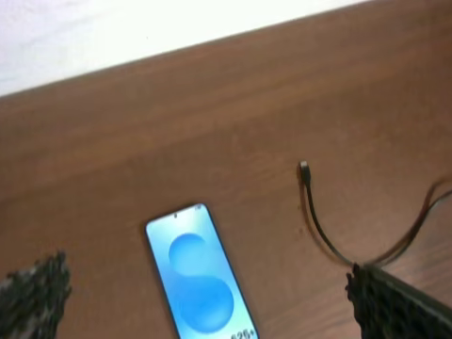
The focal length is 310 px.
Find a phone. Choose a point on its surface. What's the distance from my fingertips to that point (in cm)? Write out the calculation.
Where the fingertips would meet: pixel (212, 278), depth ≈ 9.5 cm
Phone: pixel (207, 304), depth ≈ 31.8 cm
Ahead = object depth - fingertip depth = 31.8 - 9.5 = 22.3 cm
Right of the fingertips ≈ -0.7 cm
Down from the fingertips ≈ 10.7 cm
Distance = √(ahead² + right² + down²) = √(22.3² + (-0.7)² + 10.7²) = 24.7 cm
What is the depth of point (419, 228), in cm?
36.6
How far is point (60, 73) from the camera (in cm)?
42.3
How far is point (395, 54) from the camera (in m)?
0.48
